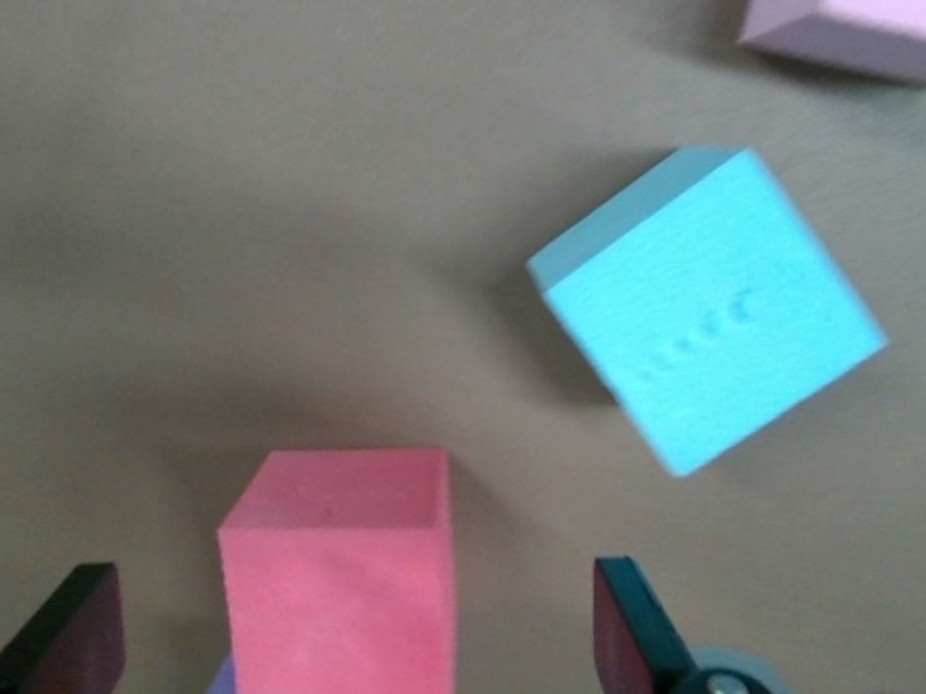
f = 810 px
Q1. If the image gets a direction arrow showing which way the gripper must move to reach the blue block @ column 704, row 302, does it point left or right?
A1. Right.

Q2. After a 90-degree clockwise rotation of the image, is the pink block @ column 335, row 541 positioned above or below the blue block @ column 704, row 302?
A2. Above.

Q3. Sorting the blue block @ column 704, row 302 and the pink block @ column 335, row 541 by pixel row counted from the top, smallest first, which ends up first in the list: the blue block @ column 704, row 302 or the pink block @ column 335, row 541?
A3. The blue block.

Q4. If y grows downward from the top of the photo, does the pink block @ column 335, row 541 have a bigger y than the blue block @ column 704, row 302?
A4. Yes.

